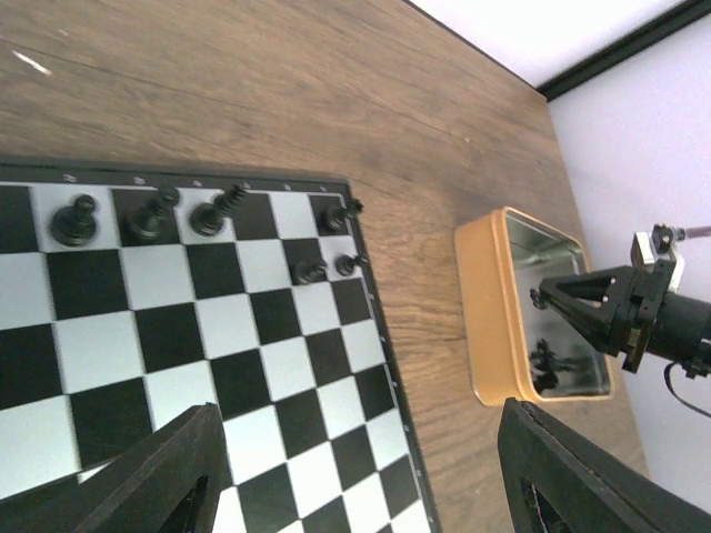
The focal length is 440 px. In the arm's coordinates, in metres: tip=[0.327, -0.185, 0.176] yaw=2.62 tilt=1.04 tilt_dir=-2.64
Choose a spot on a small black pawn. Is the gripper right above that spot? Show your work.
Small black pawn: pixel (208, 215)
Going straight down, the gripper lands at: (149, 440)
Error right in the picture ≈ 0.008 m
Error up in the picture ≈ 0.113 m
Picture right, in the arm's axes = (cos(yaw), sin(yaw)) = (cos(2.62), sin(2.62)) = (-0.867, 0.498)
Picture up, in the arm's axes = (-sin(yaw), cos(yaw)) = (-0.498, -0.867)
Move = error right × picture right + error up × picture up = 0.008 × (-0.867, 0.498) + 0.113 × (-0.498, -0.867) = (-0.063, -0.094) m
Target = tip + move = (0.327, -0.185) + (-0.063, -0.094) = (0.264, -0.279) m
Distance to move = √((-0.063)² + (-0.094)²) = 0.113 m
Lined up (within 0.02 m)? 0.113 ≥ 0.02, so no
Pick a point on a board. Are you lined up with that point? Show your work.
Board: pixel (124, 333)
Going straight down, the gripper lands at: (149, 440)
Error right in the picture ≈ -0.019 m
Error up in the picture ≈ 0.047 m
Picture right, in the arm's axes = (cos(yaw), sin(yaw)) = (cos(2.62), sin(2.62)) = (-0.867, 0.498)
Picture up, in the arm's axes = (-sin(yaw), cos(yaw)) = (-0.498, -0.867)
Move = error right × picture right + error up × picture up = -0.019 × (-0.867, 0.498) + 0.047 × (-0.498, -0.867) = (-0.007, -0.050) m
Target = tip + move = (0.327, -0.185) + (-0.007, -0.050) = (0.320, -0.235) m
Distance to move = √((-0.007)² + (-0.050)²) = 0.050 m
Lined up (within 0.02 m)? 0.050 ≥ 0.02, so no
